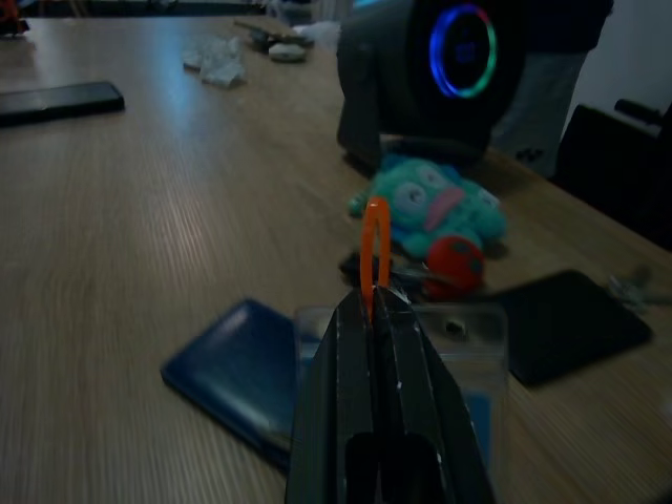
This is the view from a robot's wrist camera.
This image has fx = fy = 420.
Ranking pixel column 189, row 168 and pixel column 549, row 288 by depth, the farther comes out as pixel column 189, row 168.
From the lens, pixel column 153, row 162 is about three hundred seventy-five millimetres away.
The distance from the camera to pixel column 574, row 421 is one hundred ninety millimetres.
distance from pixel column 153, row 162 to pixel column 189, row 168 is roughly thirty-five millimetres
In this image, the depth of pixel column 543, row 147 is roughly nine hundred thirty-five millimetres.
Pixel column 564, row 271 has a depth from the camera of two hundred seventy-seven millimetres.
The estimated depth of pixel column 229, row 239 from the camera is two hundred eighty-eight millimetres.
The distance separating pixel column 543, row 147 and pixel column 229, row 239 is roughly eight hundred seventy millimetres.
